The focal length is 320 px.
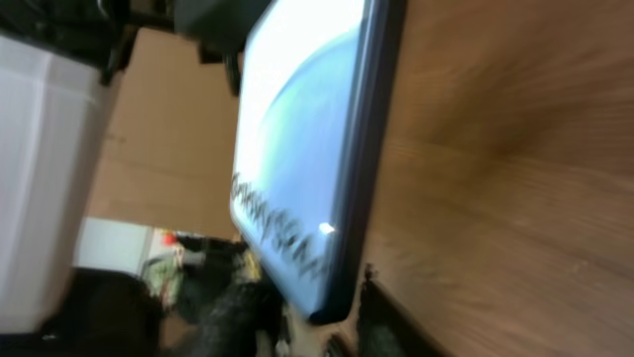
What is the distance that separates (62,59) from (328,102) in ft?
0.588

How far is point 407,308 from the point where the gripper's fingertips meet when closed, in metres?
0.410

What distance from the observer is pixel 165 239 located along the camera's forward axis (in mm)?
3304

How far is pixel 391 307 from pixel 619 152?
33.3cm

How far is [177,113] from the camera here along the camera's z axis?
2.491 feet

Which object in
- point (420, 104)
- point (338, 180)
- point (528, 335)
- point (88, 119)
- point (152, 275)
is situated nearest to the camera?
point (338, 180)

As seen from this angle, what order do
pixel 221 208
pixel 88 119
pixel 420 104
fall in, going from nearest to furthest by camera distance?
pixel 88 119
pixel 420 104
pixel 221 208

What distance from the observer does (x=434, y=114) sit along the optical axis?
493 mm

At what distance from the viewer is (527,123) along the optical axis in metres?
0.361

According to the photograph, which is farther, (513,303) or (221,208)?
(221,208)

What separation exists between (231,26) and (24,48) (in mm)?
125

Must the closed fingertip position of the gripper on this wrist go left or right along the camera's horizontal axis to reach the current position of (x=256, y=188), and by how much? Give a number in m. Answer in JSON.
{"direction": "left", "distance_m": 0.017}

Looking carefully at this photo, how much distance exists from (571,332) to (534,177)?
0.150 meters

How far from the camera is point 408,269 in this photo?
0.466 m

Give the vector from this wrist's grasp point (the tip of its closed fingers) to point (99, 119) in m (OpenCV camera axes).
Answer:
(-0.128, -0.069, 0.095)

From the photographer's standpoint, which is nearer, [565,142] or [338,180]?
[338,180]

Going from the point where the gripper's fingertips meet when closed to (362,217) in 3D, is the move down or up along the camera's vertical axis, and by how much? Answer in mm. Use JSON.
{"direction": "up", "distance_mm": 27}

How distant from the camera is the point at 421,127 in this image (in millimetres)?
510

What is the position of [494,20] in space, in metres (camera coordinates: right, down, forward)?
(0.246, -0.212, 0.433)

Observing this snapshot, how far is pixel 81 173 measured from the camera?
0.196m

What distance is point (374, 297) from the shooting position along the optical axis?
0.265 ft

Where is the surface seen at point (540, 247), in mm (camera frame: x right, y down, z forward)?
(228, 71, 321)

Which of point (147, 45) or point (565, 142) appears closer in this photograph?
point (565, 142)

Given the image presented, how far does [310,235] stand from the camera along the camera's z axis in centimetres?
6.5

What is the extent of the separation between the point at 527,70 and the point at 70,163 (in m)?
0.452

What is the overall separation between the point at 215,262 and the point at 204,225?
275.8 centimetres

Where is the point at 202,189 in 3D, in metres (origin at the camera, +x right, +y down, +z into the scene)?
(-0.283, 0.033, 0.816)
